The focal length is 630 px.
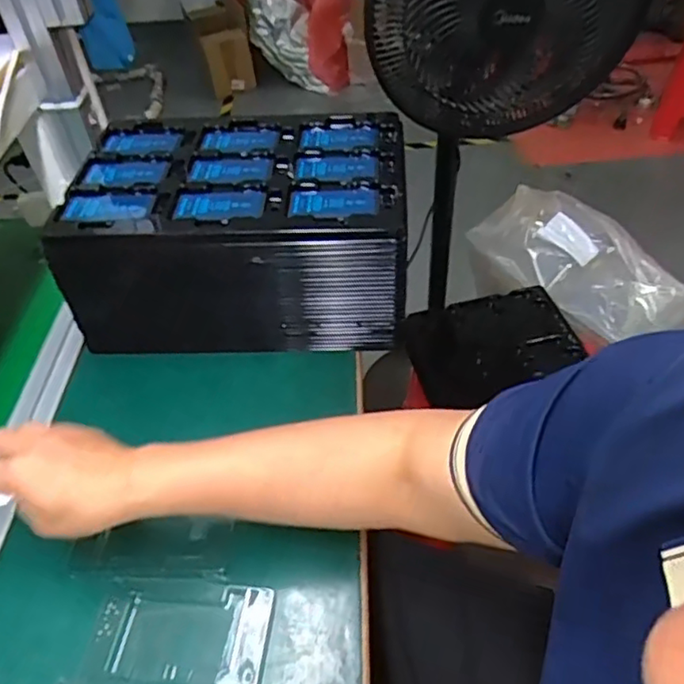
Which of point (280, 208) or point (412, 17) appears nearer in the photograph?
point (280, 208)

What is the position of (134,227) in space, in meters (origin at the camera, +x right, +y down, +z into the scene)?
(-0.187, -0.103, 0.573)

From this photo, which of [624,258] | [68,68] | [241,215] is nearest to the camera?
[241,215]

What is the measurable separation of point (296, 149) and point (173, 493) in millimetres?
387

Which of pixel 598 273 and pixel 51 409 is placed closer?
pixel 51 409

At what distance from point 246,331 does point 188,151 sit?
0.672 feet

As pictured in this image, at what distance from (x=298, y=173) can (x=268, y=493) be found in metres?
0.343

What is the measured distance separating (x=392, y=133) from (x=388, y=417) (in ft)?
1.171

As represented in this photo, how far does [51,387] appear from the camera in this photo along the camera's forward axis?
0.639m

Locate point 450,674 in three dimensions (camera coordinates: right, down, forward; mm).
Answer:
(87, 268, 497)

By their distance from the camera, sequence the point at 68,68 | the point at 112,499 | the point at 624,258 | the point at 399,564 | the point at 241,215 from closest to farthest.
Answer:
the point at 112,499, the point at 399,564, the point at 241,215, the point at 68,68, the point at 624,258

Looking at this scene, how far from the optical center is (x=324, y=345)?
648 mm

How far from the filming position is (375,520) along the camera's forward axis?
1.507ft

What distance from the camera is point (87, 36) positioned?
2417 mm

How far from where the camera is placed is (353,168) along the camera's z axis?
63.2 cm

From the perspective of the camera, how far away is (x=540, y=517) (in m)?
0.324

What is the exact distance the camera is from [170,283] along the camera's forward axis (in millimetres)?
601

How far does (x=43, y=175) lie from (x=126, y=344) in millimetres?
264

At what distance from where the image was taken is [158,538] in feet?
1.665

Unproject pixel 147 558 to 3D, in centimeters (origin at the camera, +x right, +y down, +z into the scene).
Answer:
(-15.5, 17.2, 49.8)

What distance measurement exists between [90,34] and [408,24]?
2.084m

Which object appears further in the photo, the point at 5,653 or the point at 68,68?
the point at 68,68

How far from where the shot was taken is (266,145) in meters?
0.669
